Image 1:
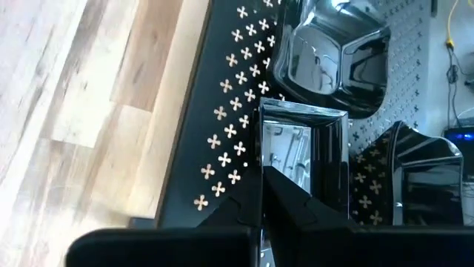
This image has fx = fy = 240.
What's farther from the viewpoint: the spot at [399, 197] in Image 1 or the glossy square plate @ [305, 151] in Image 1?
The spot at [399, 197] in Image 1
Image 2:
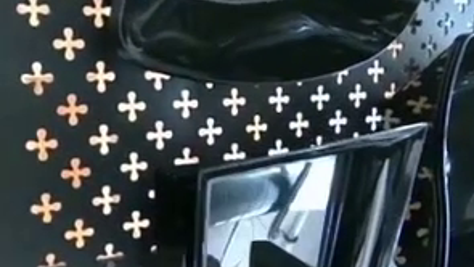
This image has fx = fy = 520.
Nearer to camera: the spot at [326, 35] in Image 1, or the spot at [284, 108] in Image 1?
The spot at [284, 108] in Image 1
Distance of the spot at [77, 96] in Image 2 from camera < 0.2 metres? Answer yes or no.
Yes
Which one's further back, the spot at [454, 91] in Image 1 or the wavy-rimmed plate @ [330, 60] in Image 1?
The spot at [454, 91] in Image 1
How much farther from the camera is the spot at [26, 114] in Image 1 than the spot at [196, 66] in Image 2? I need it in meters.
0.092 metres
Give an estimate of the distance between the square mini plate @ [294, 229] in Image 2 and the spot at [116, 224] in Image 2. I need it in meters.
~0.049 metres
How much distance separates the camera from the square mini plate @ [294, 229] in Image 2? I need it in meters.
~0.145 metres
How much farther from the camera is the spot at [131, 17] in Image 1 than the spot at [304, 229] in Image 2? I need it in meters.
0.110 metres
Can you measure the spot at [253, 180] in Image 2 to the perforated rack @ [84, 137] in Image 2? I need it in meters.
~0.044 metres
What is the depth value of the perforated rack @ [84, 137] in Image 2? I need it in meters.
~0.129 metres
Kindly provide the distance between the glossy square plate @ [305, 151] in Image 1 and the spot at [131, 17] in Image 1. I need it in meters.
~0.240 metres
